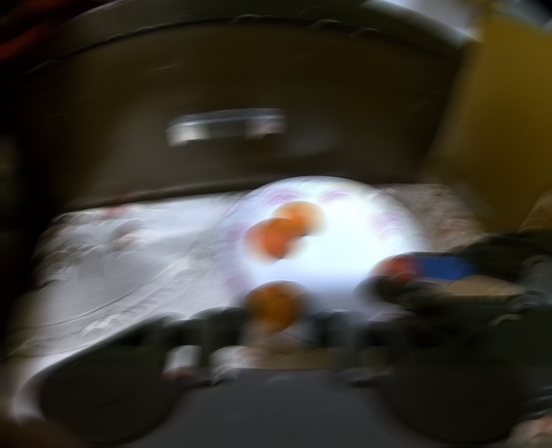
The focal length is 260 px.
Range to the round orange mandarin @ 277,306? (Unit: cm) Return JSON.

{"value_cm": 14}

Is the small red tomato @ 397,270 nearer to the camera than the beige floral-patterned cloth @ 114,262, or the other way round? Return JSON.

{"value": "small red tomato"}

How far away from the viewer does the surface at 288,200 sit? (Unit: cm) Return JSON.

{"value_cm": 26}

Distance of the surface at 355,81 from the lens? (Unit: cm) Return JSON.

{"value_cm": 21}

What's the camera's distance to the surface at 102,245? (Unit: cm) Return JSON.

{"value_cm": 23}

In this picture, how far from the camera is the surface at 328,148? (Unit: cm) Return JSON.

{"value_cm": 26}

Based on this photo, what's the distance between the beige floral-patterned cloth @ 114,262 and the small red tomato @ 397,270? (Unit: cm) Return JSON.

{"value_cm": 25}

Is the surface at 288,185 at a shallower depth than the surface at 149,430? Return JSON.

{"value": false}

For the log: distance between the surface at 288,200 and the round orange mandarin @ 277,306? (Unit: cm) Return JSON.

{"value_cm": 15}

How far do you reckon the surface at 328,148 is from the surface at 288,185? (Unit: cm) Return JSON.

{"value_cm": 6}

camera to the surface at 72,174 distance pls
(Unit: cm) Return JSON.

{"value_cm": 22}

